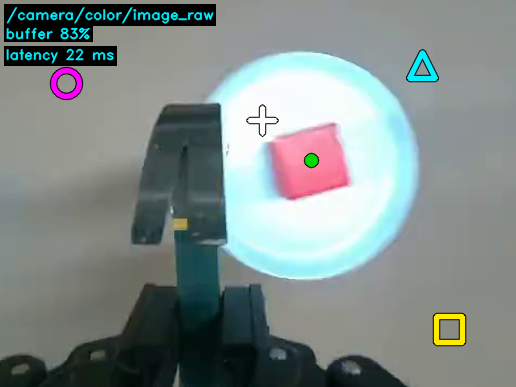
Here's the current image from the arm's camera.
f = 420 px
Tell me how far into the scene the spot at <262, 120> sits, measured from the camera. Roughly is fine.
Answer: Approximately 35cm.
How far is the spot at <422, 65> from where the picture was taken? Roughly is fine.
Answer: 37cm, roughly.
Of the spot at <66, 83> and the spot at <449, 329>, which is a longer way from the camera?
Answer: The spot at <449, 329> lies farther out.
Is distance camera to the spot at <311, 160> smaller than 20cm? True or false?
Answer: False
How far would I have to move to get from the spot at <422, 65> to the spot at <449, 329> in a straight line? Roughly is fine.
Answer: Just about 23cm.
